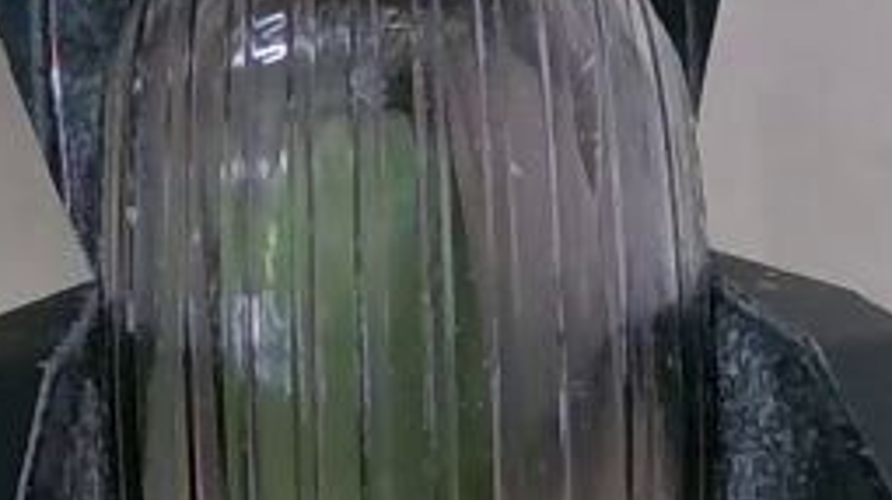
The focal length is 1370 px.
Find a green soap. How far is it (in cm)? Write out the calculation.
Location: (365, 337)
Edges: (226, 409), (487, 395)
Size in pixels = sqrt((487 - 226)^2 + (409 - 395)^2) = 261 px
True size: about 1.6 cm
Distance from the camera = focal length * true size / size in pixels = 1370 * 1.6 / 261 = 8.4 cm
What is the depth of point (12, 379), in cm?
8.0
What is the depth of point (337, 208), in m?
0.085
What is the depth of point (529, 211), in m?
0.085
